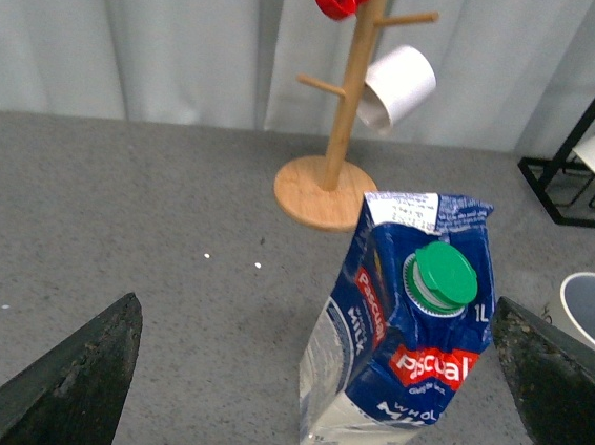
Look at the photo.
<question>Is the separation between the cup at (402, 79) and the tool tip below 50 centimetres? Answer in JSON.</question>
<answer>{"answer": true}</answer>
